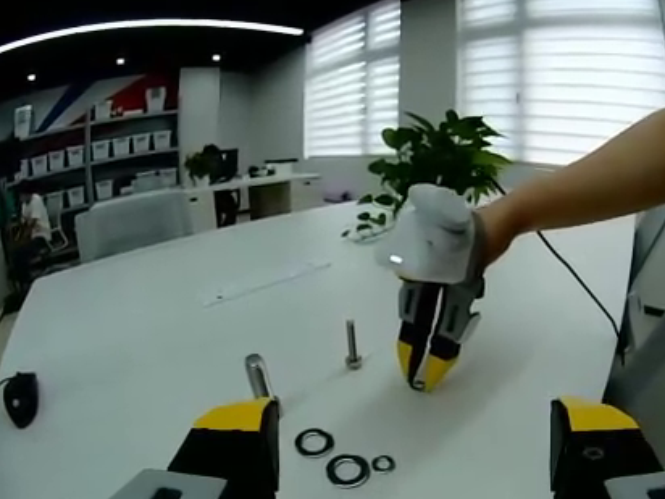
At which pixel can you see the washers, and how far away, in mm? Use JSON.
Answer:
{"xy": [351, 467], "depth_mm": 244}

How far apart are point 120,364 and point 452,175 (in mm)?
948

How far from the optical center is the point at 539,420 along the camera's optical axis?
25.4 cm

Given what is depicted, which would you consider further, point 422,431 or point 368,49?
point 368,49

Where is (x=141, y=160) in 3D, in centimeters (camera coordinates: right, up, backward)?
(-260.2, 114.7, -394.1)

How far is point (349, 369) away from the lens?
38.2 cm

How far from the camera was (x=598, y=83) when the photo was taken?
1.598 m

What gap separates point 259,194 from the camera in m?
2.964

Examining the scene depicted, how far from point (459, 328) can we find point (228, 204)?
8.768 feet

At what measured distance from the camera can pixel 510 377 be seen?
1.074 feet

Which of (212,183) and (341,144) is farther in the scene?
(341,144)

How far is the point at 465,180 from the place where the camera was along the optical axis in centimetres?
96.1

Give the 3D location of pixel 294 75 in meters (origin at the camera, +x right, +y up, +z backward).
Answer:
(-0.622, 2.391, -4.302)

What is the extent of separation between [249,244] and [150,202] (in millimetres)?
706

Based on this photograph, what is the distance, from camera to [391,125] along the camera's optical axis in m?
3.238

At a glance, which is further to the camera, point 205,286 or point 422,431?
point 205,286

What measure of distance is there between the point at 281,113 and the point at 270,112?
0.338 metres

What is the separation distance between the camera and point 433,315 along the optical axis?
0.329 metres
